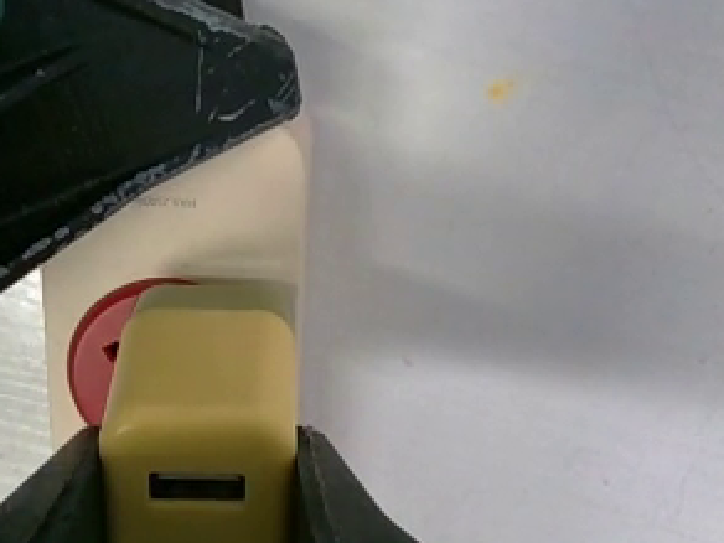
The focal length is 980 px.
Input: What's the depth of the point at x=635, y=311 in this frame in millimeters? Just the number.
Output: 188
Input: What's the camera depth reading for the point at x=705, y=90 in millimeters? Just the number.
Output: 174
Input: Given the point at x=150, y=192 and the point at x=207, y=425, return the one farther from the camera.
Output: point at x=150, y=192
